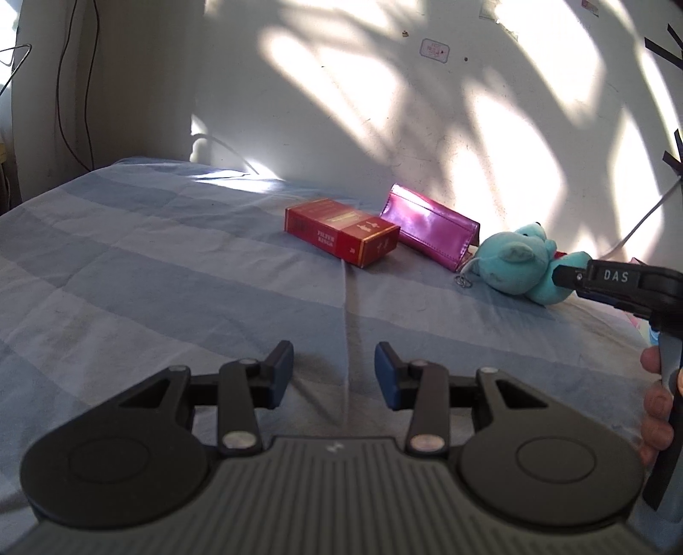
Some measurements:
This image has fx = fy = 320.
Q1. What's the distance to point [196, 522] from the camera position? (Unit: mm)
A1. approximately 36 mm

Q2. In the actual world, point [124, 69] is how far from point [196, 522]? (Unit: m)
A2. approximately 0.558 m

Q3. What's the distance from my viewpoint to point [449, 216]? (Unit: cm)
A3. approximately 28.2 cm

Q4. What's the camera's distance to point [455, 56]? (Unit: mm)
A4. approximately 291 mm

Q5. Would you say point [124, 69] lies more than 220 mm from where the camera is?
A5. yes

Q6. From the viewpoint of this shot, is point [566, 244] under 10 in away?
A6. no

